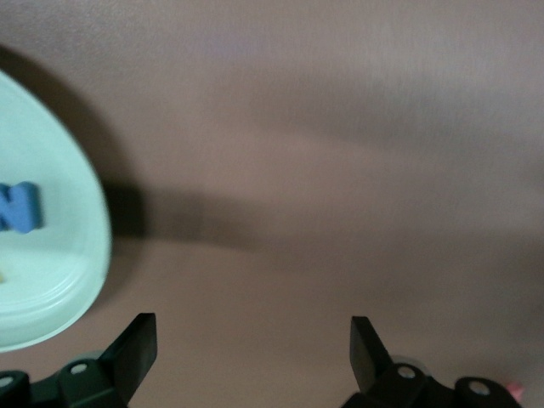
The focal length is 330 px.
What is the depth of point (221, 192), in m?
0.214
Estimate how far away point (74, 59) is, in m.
0.176
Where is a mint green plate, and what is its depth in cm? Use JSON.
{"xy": [53, 265], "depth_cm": 21.6}
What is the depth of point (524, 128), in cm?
21.4
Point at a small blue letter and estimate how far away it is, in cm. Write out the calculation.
Location: (19, 200)
Edge pixels: (20, 183), (20, 232)
Size in the image = 232 - 183 = 49 px
Real size ≈ 3.0 cm
Depth = focal length * real size / size in the image = 330 * 3.0 / 49 = 20.2 cm
